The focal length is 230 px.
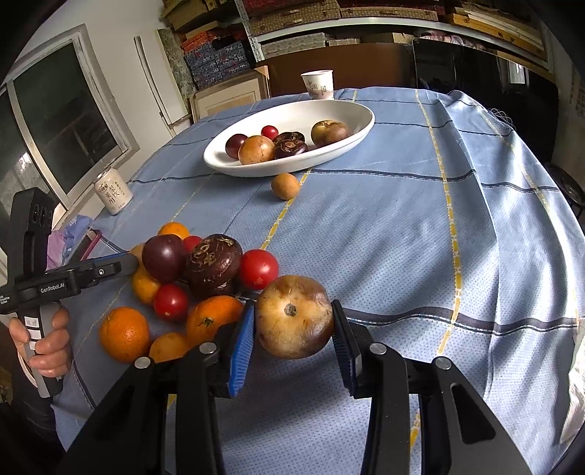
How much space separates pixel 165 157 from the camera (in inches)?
18.68

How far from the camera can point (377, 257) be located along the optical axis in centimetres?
15.8

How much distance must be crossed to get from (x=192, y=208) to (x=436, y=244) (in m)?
0.277

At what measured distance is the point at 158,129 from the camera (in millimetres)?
1192

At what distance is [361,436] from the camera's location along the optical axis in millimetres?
85

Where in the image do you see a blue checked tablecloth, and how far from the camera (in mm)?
(421, 227), 167 mm

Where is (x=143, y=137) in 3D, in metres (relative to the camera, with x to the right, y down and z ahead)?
(-1.001, -0.748, 1.115)

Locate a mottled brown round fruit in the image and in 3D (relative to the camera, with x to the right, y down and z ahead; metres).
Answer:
(293, 316), at (-0.001, 0.032, 0.104)

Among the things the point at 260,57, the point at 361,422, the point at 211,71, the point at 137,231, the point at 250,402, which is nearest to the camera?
the point at 361,422

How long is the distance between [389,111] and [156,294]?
46.6 centimetres

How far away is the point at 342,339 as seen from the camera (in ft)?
0.282

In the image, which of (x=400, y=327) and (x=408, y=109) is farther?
(x=408, y=109)

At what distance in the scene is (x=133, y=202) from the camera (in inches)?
14.22

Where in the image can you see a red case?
(88, 243)

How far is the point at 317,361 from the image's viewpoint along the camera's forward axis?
4.81 inches

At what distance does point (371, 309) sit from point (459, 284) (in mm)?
65

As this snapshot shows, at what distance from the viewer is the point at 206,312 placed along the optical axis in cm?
12.0

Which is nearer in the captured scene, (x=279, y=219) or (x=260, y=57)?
(x=279, y=219)

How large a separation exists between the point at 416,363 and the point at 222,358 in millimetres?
73

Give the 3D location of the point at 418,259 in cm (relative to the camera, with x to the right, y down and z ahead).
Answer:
(9.3, 0.7, 14.9)
